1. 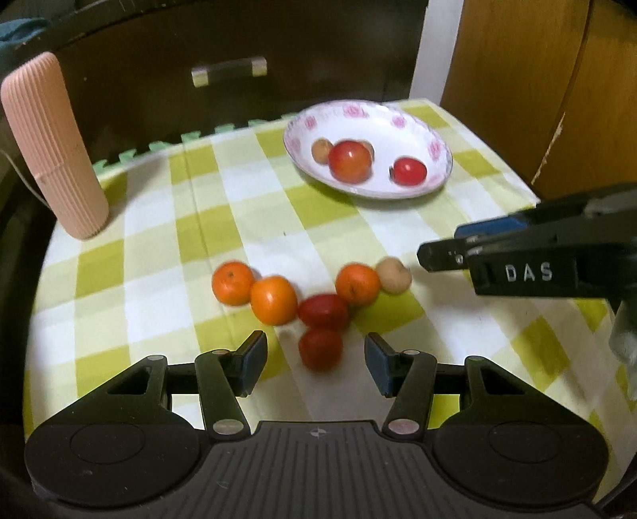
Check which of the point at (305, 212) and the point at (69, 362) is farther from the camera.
The point at (305, 212).
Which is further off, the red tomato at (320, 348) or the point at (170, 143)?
The point at (170, 143).
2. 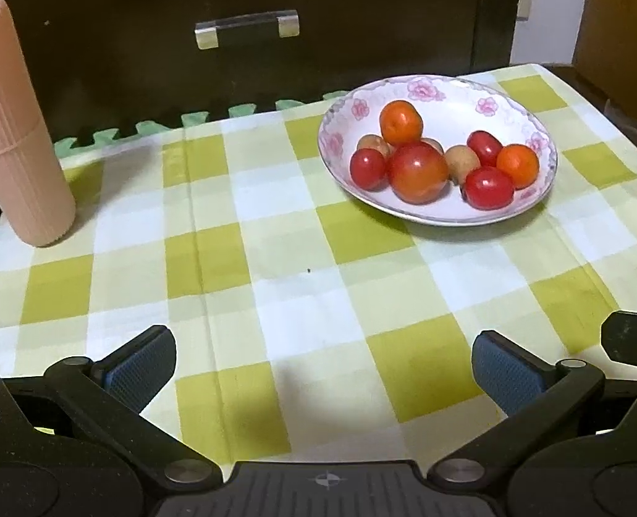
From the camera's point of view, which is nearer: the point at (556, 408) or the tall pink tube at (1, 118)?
The point at (556, 408).
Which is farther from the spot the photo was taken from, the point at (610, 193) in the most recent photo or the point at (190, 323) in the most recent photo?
The point at (610, 193) in the most recent photo.
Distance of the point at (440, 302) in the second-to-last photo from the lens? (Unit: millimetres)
230 mm.
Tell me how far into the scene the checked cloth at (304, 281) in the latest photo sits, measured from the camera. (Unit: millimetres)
296 mm.
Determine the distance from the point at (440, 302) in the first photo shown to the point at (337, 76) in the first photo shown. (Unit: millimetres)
328 mm.
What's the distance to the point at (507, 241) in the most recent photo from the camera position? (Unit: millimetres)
307 mm.
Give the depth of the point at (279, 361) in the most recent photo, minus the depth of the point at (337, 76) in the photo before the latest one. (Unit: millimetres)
-93 mm.
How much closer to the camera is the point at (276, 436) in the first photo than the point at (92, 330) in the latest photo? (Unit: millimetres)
213 mm.
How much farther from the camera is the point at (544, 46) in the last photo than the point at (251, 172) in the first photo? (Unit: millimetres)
556 mm.
